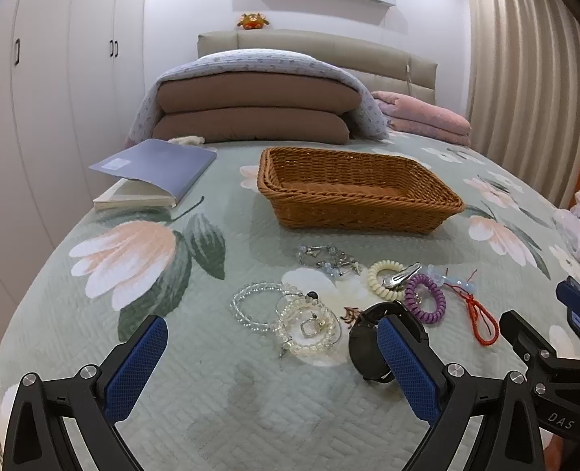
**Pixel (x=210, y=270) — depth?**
0.252 m

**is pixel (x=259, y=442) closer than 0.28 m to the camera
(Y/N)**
Y

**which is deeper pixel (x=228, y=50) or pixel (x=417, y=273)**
pixel (x=228, y=50)

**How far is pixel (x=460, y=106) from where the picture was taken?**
1.822 m

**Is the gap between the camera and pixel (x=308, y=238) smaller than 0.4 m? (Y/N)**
Y

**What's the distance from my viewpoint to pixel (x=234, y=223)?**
0.331 m

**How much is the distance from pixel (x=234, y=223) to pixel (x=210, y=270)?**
0.096 m

